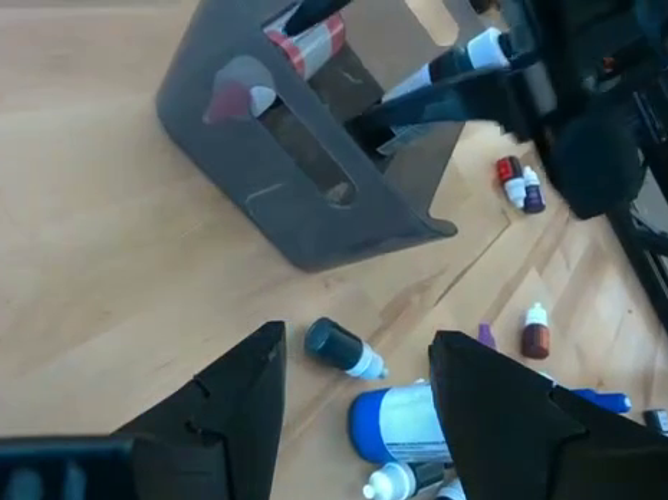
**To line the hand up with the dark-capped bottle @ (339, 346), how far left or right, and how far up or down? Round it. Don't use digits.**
left by zero inches; down by two inches

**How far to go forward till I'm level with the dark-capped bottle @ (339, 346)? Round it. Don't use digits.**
four inches

